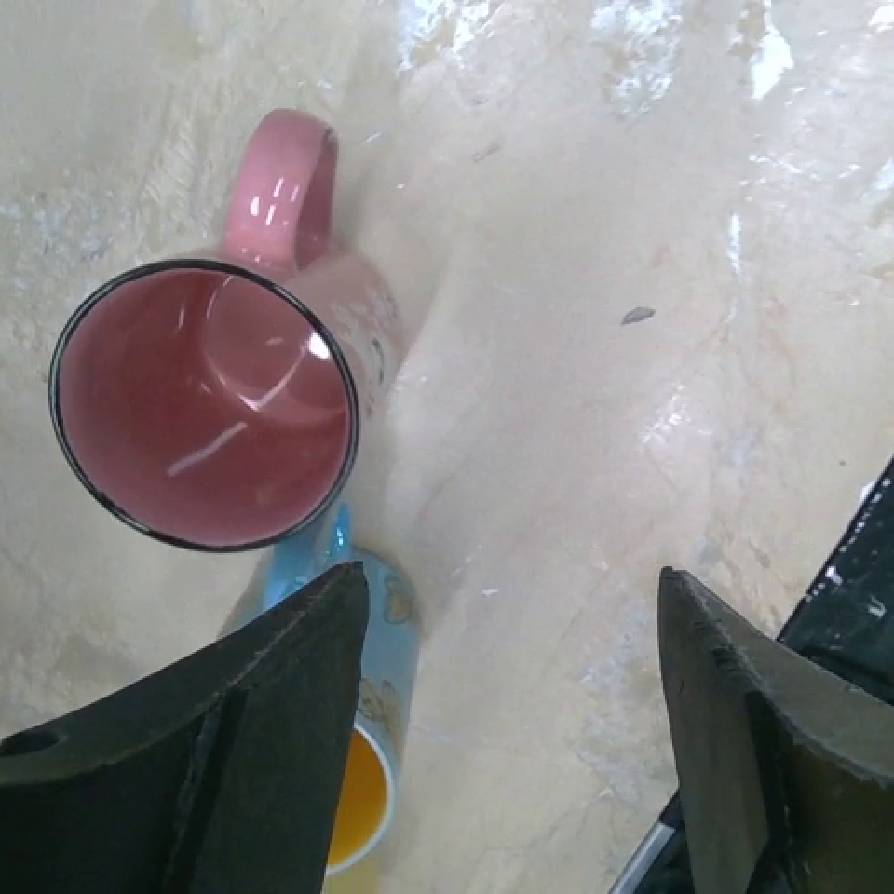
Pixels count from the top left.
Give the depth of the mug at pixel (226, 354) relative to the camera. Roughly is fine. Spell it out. Thirty-two centimetres.
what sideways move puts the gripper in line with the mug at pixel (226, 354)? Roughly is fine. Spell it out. Left by twelve centimetres.
